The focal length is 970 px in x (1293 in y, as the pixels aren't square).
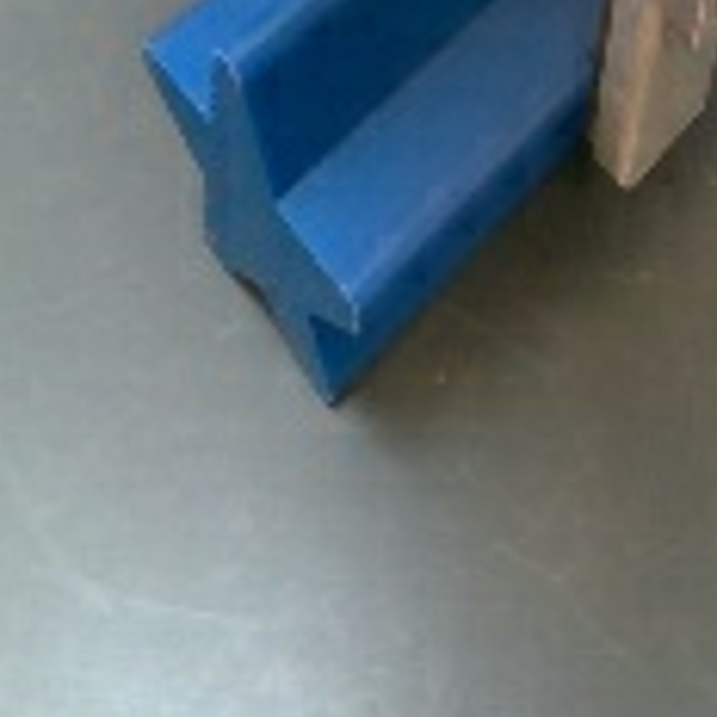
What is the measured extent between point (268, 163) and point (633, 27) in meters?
0.044

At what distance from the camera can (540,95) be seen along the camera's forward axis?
11.9 cm

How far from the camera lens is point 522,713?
12.0cm

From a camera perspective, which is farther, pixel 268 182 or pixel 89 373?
pixel 89 373

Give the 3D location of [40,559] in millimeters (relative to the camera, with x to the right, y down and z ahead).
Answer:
(-40, 19, 130)

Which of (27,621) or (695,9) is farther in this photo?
(27,621)

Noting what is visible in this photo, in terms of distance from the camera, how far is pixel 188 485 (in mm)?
133

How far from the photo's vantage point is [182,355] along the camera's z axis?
14.1 cm

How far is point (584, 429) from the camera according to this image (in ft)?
0.438

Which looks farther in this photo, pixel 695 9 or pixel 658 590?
pixel 658 590

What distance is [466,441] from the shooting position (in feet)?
0.438

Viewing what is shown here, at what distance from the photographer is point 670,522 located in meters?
0.128

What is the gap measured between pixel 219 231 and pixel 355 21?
0.035 meters

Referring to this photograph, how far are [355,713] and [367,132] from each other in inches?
2.07

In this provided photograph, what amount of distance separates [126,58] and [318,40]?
0.062 meters

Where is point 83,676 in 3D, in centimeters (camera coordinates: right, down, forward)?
(-3.3, 2.8, 12.5)

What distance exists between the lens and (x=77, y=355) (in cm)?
14.1

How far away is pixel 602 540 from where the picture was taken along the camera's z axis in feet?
0.418

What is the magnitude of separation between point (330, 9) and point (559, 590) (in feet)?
0.203

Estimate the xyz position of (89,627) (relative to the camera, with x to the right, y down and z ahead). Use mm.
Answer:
(-33, 24, 127)

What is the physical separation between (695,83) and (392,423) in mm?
53
